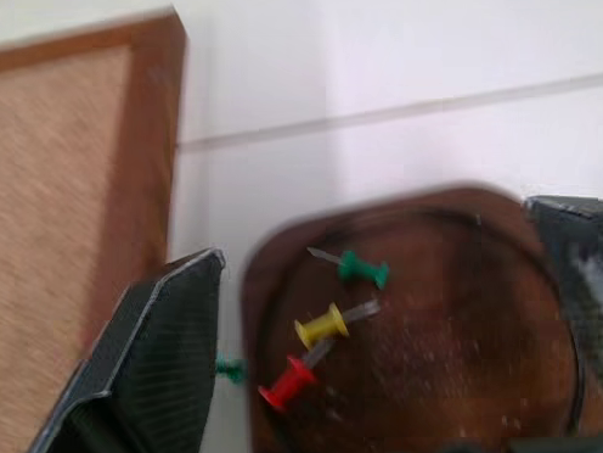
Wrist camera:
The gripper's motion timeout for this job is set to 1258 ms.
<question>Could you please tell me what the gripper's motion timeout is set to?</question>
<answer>The gripper's motion timeout is set to 1258 ms.</answer>
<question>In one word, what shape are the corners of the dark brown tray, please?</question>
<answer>Rounded</answer>
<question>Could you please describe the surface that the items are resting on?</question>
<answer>The items are on a pale, whitish surface with a thin line running across it.</answer>
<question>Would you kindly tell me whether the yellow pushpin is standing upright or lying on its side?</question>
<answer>The yellow pushpin is lying on its side.</answer>
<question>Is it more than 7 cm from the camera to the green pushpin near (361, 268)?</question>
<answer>yes</answer>
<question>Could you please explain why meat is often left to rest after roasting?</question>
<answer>Resting lets the juices settle back through the meat, so it stays moister when carved.</answer>
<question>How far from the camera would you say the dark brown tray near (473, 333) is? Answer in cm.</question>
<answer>14.1 cm</answer>
